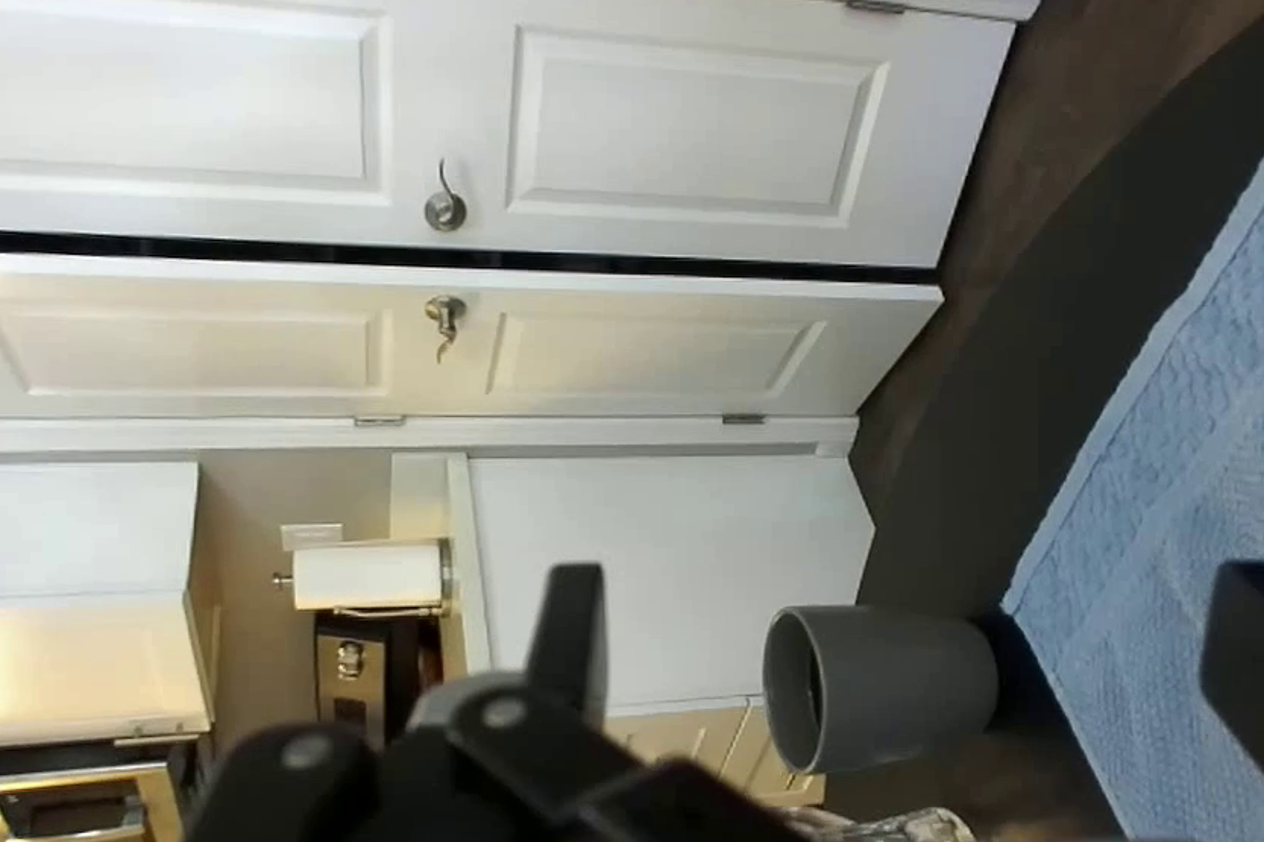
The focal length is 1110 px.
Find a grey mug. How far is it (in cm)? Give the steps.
Pixel: (905, 686)
Endpoints: (762, 690), (1000, 690)
Span in the image = 1000 - 762 = 238 px
Real span ≈ 13.0 cm
Depth = focal length × real span / span in the image = 1110 × 13.0 / 238 = 60.6 cm
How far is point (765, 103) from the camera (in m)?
1.842
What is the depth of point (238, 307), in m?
1.843
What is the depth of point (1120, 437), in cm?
49.2
